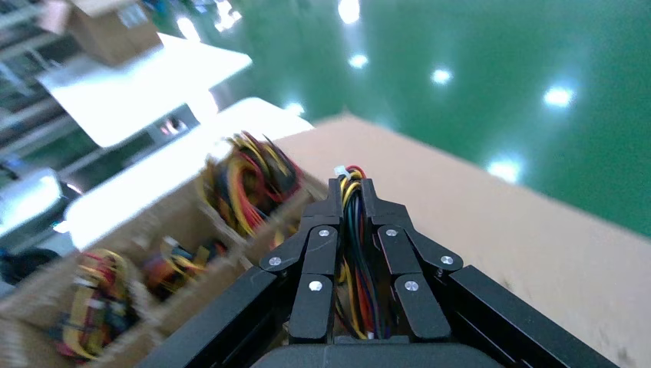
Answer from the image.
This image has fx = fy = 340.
(1) i need the depth for the spot at (103, 253)
[A] 19.1 centimetres [B] 39.4 centimetres [C] 27.4 centimetres
Solution: C
(2) What's the camera depth reading for the spot at (107, 207)?
[A] 79.6 centimetres [B] 49.3 centimetres
Solution: A
(3) Judging from the image, how far is the spot at (503, 270) from the spot at (74, 175)?
[A] 251.5 centimetres [B] 156.2 centimetres [C] 97.0 centimetres
Solution: A
(4) From where this photo was taken, how far away is the spot at (482, 188)?
[A] 50.1 centimetres [B] 26.4 centimetres [C] 95.2 centimetres
Solution: B
(5) What's the distance to the spot at (503, 270) from the camera position?
[A] 9.9 centimetres [B] 4.8 centimetres [C] 20.2 centimetres
Solution: C
(6) what is distance of the spot at (343, 145) to the camera
[A] 34.5 centimetres [B] 17.8 centimetres
Solution: A
